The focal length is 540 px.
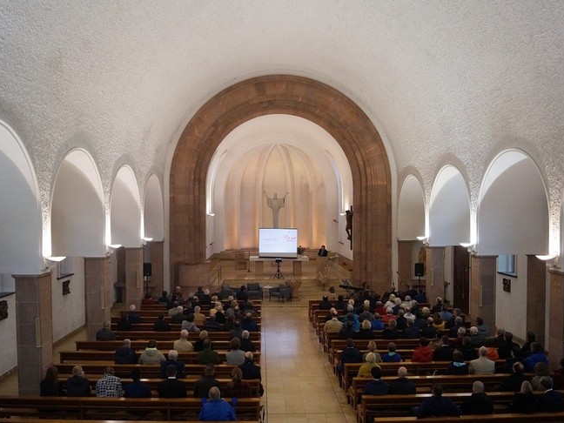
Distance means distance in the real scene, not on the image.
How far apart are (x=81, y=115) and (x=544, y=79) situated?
7760 mm

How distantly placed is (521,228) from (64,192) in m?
9.90

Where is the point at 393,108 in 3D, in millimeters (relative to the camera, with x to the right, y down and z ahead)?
(3229, -2979, 15687)

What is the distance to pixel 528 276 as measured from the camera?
12972 mm

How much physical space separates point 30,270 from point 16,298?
0.50 metres

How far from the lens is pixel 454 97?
1144 cm

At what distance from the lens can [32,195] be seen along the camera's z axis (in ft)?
27.3

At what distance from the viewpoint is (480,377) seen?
8.31 metres

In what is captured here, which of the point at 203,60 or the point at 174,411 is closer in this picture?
the point at 174,411

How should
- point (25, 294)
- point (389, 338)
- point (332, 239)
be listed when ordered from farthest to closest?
point (332, 239)
point (389, 338)
point (25, 294)

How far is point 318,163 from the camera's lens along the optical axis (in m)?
28.1

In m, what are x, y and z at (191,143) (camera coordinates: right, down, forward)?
(-3.12, -2.34, 18.48)

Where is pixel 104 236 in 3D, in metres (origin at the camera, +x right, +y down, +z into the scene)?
(-3.89, 0.54, 11.82)

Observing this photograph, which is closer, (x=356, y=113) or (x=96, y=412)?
(x=96, y=412)

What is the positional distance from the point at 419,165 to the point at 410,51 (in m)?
4.85

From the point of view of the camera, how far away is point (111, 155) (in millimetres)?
12119

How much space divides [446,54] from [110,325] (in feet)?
29.0

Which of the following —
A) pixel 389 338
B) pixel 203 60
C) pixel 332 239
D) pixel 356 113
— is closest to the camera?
pixel 389 338

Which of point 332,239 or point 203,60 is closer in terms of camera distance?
point 203,60

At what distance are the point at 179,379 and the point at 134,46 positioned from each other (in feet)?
20.7

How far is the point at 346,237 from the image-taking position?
2532cm

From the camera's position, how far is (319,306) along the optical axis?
1478cm

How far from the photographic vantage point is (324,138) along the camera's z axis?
23705mm
